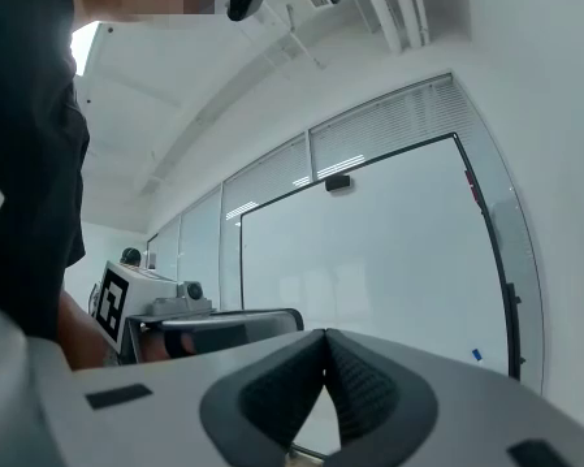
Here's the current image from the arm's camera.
the point at (362, 306) / the whiteboard at (362, 267) distance (cm): 15
depth reading for the whiteboard at (362, 267) (cm): 72
farther one between the point at (466, 100) and the point at (239, 98): point at (239, 98)
the point at (265, 350) z distance from camera (cm): 8
